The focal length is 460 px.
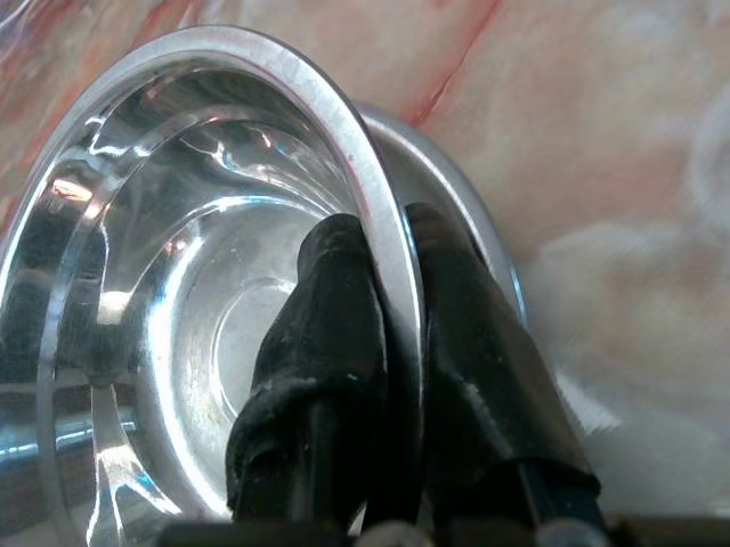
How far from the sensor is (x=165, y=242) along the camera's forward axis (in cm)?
15.5

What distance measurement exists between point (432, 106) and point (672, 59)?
0.069 m

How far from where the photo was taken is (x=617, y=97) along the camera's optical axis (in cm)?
12.5

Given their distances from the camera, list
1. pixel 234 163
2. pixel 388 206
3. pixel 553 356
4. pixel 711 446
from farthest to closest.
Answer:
1. pixel 234 163
2. pixel 553 356
3. pixel 711 446
4. pixel 388 206

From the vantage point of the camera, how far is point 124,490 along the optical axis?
145mm

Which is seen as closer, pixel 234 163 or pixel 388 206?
pixel 388 206

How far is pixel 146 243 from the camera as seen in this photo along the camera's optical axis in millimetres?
154

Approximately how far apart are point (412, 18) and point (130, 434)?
0.185 m

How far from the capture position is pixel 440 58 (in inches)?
6.49

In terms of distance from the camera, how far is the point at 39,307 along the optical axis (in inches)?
5.88

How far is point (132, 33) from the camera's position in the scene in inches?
13.37

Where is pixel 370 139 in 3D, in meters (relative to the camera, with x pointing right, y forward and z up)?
(0.001, 0.070, 0.019)

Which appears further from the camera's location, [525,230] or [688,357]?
[525,230]

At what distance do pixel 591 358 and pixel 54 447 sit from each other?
0.162 meters

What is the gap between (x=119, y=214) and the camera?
14.8 centimetres

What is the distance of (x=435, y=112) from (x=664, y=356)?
0.101 meters

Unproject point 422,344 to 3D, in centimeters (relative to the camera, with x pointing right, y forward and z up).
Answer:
(0.8, 6.0, -1.0)

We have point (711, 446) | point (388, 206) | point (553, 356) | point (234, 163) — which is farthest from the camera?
point (234, 163)

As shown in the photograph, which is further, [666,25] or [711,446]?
[666,25]

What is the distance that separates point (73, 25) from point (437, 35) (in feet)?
1.388

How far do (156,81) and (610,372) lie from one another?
0.128 meters

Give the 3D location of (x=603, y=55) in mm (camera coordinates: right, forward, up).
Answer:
(71, 132, 61)

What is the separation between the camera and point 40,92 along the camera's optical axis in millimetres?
399
